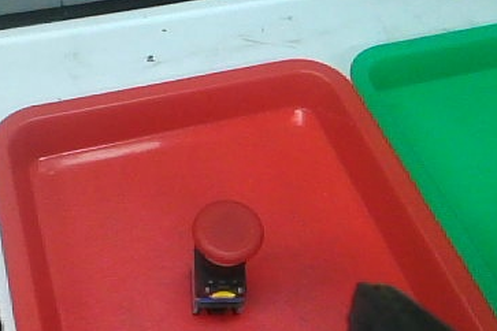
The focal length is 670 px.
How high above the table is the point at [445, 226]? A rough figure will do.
0.02 meters
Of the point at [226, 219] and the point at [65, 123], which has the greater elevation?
the point at [226, 219]
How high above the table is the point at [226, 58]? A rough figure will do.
0.00 meters
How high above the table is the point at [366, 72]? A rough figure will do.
0.02 meters
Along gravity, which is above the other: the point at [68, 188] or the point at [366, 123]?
the point at [366, 123]
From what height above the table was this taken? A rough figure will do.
0.38 meters
